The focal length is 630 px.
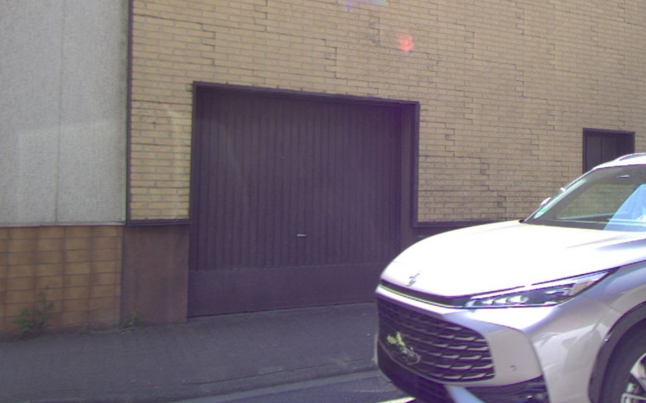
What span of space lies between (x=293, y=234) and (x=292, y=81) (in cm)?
152

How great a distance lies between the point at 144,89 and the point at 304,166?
179cm

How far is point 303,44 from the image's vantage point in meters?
6.40

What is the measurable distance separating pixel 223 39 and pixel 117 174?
1506mm

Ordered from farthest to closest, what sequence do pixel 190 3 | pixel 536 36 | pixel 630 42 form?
pixel 630 42 > pixel 536 36 > pixel 190 3

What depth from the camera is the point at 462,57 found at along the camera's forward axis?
23.1ft

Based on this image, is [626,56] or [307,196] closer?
[307,196]

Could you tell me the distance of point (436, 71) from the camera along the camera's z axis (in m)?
6.95

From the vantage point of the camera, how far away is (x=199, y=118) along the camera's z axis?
6415 mm

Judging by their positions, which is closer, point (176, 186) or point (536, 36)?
point (176, 186)

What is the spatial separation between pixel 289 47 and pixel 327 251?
210cm

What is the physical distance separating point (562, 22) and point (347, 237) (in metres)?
3.76

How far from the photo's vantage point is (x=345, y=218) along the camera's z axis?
22.9ft

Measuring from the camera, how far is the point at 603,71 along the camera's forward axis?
777 centimetres

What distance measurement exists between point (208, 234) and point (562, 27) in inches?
191

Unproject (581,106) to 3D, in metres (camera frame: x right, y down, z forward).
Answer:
(3.29, -1.16, 7.66)

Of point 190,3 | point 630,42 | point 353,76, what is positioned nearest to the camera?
point 190,3

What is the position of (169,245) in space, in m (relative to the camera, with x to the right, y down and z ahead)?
(-1.37, 0.37, 6.16)

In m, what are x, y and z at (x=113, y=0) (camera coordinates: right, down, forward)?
(-1.80, -1.69, 5.78)

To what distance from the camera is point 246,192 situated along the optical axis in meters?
6.72

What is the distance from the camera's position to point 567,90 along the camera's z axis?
7.56 meters

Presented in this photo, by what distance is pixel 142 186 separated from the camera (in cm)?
594

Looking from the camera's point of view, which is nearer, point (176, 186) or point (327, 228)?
point (176, 186)
